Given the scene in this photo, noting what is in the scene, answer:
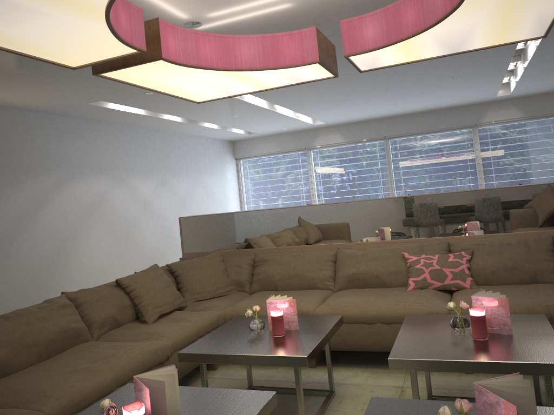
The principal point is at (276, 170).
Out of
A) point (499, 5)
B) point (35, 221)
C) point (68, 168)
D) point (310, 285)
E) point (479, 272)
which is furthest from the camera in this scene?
point (68, 168)

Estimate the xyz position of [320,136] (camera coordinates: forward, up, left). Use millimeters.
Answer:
(10579, 741, -951)

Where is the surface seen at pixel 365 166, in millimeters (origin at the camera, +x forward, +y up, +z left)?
(10371, 69, -1918)

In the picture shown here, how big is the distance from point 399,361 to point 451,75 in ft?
17.8

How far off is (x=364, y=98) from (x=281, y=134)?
3589 millimetres

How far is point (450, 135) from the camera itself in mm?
9743

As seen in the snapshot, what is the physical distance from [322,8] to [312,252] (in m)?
1.87

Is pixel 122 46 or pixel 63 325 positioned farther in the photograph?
pixel 63 325

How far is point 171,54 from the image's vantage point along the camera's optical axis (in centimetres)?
261

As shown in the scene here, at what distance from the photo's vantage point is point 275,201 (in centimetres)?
1112

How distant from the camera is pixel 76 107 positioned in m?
6.15

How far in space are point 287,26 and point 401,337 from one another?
2.69 metres

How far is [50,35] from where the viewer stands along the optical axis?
2077 millimetres

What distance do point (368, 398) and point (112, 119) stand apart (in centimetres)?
585

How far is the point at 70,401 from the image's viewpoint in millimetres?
1987

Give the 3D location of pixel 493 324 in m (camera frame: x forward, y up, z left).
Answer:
(2.11, -0.68, -0.96)

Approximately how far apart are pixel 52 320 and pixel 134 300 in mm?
606

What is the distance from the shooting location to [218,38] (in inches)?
113

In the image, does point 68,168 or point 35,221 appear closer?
point 35,221

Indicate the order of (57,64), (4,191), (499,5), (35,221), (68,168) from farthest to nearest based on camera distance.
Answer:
(68,168) → (35,221) → (4,191) → (57,64) → (499,5)

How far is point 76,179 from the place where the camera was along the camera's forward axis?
6639mm

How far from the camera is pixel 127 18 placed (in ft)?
7.48

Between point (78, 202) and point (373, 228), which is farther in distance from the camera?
point (78, 202)
